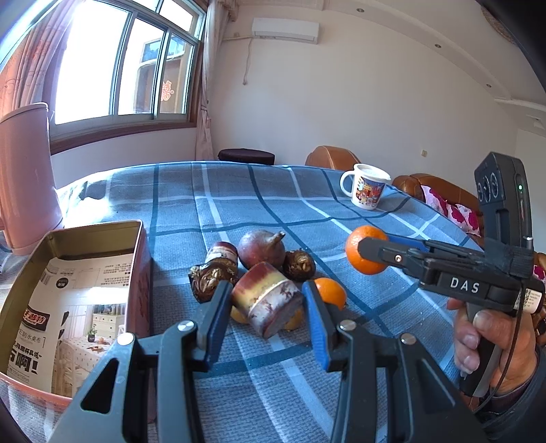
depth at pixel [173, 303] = 17cm
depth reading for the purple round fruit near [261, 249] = 20cm
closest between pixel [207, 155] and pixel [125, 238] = Pixel [125, 238]
